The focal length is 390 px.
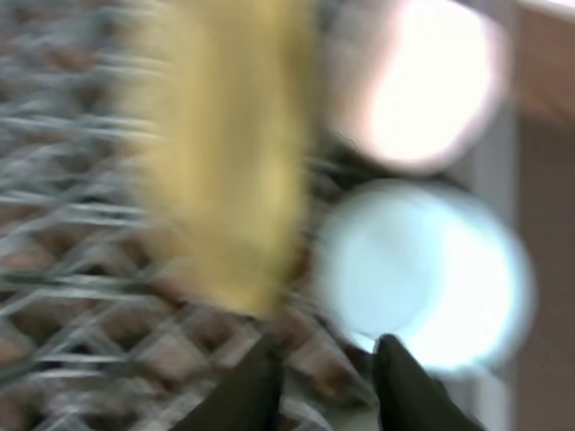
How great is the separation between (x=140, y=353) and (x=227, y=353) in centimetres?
5.8

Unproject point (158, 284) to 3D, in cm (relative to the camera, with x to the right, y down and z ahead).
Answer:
(-9.1, 4.9, 28.7)

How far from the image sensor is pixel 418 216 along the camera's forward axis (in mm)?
207

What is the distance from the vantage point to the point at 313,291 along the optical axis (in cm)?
29.4

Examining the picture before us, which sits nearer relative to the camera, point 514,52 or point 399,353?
point 399,353

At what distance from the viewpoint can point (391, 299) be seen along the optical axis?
0.208 meters

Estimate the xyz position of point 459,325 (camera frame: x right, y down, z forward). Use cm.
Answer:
(9.3, 5.9, 20.1)

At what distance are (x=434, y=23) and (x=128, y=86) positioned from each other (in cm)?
22.4

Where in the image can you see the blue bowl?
[423, 275]

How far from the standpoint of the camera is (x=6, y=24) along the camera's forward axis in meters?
0.306

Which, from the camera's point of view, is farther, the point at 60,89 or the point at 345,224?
the point at 60,89

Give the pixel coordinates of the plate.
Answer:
(224, 156)

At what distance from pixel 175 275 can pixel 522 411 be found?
0.299m

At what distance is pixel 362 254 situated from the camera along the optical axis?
221 millimetres

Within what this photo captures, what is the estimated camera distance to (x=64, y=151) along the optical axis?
0.966ft

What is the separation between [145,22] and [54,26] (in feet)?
0.211

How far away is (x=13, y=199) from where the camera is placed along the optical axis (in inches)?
11.22

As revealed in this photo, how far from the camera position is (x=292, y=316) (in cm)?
29.1

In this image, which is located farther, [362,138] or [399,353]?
[362,138]
